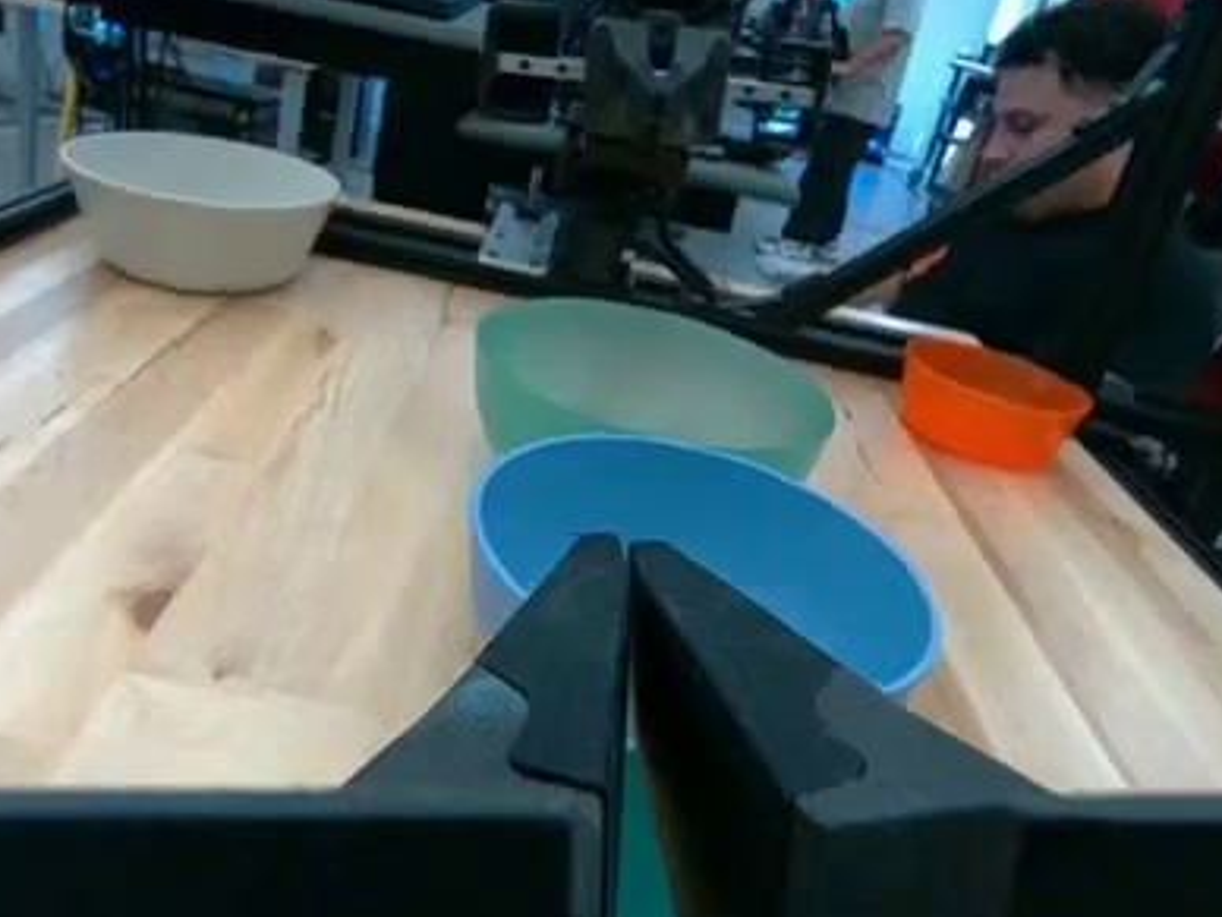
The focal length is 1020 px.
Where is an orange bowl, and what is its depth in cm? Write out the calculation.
Pixel: (987, 408)
Endpoints: (904, 378), (1071, 434)
Size in pixels = √((1071 − 904)² + (434 − 378)²) = 176 px
Real size ≈ 10.6 cm
Distance from the camera = focal length × real size / size in pixels = 1020 × 10.6 / 176 = 61.4 cm
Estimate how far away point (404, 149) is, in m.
1.06
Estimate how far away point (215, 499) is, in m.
0.42
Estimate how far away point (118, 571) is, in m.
0.37
